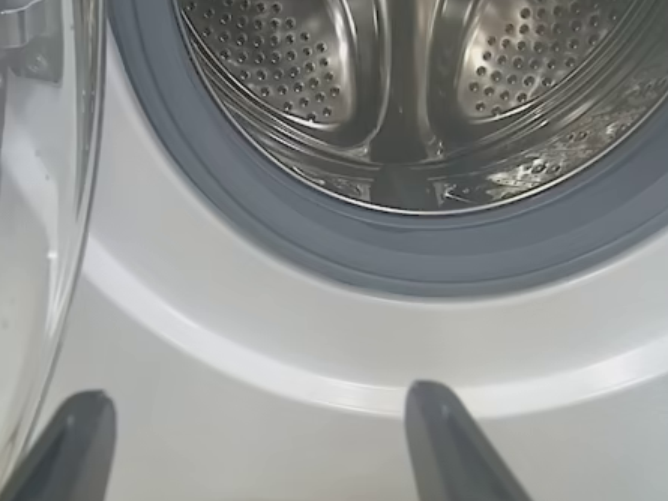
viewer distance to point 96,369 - 42.0 centimetres.
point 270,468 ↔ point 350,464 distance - 5.1 centimetres.
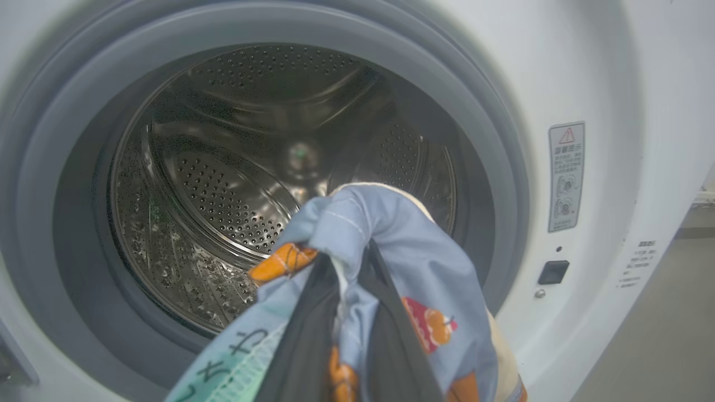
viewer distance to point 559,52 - 13.9 centimetres.
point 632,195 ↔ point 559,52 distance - 11.3 centimetres.
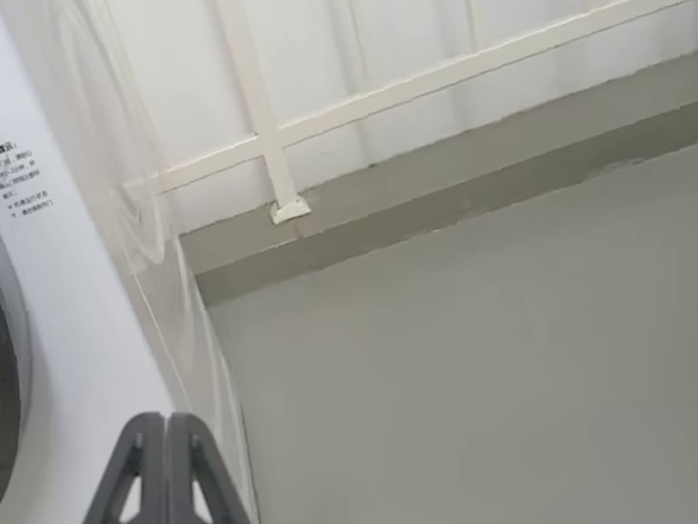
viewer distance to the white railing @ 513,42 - 125.1 centimetres.
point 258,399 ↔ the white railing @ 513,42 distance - 72.3 centimetres.
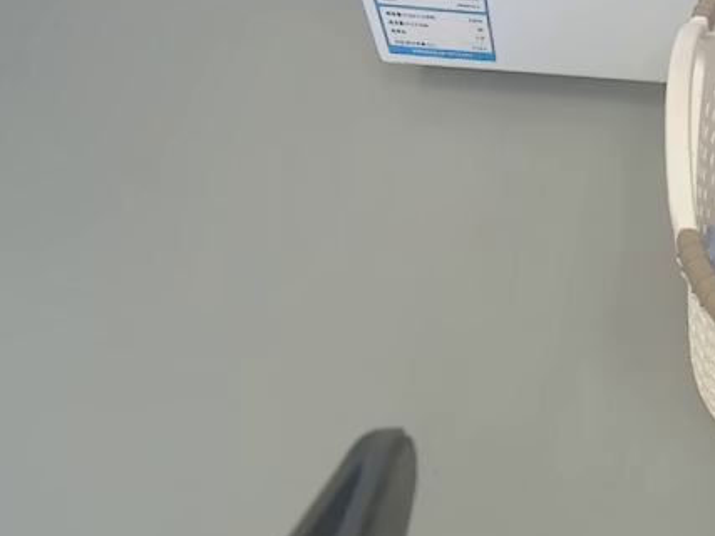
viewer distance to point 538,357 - 42.3 centimetres.
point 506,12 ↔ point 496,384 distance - 20.4 centimetres.
